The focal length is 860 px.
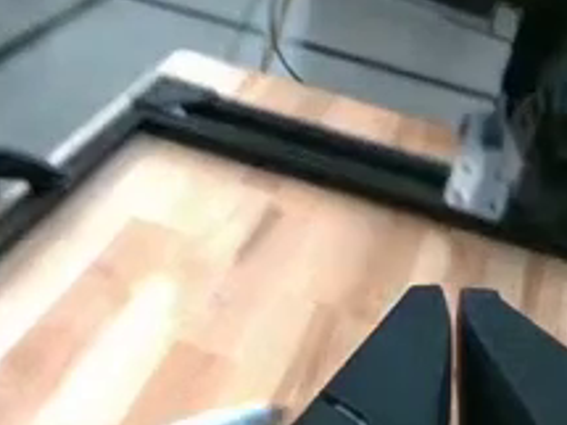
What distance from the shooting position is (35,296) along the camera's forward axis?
1.940 ft

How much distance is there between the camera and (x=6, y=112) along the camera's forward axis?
7.681ft

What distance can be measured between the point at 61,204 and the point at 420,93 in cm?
233.3

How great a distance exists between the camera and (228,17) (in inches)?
120.86

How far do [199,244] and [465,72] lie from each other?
8.461 feet

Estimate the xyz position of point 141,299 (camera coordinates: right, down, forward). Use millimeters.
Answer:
(-95, 59, 603)

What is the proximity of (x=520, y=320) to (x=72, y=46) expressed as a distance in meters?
2.738

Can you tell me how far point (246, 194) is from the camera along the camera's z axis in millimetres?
722

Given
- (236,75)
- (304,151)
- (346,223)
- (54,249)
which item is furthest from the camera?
(236,75)

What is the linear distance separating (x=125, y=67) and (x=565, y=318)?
2.165m

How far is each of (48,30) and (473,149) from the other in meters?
2.241

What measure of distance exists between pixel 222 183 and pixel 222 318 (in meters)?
0.165

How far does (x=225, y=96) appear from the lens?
0.828 meters

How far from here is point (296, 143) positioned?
30.82 inches

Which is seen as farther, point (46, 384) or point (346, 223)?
point (346, 223)

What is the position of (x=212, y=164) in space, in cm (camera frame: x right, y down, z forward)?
(-6.0, -4.2, 75.2)

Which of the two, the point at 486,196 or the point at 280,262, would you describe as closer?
the point at 280,262

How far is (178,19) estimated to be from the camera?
117.57 inches

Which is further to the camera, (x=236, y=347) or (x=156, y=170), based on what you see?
(x=156, y=170)

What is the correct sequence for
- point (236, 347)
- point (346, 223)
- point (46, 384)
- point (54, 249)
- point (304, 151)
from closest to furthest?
1. point (46, 384)
2. point (236, 347)
3. point (54, 249)
4. point (346, 223)
5. point (304, 151)

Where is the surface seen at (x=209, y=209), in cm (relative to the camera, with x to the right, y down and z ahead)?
(-5.7, -0.3, 69.7)

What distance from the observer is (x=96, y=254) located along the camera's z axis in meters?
0.633

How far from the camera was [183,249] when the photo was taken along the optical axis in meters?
0.652
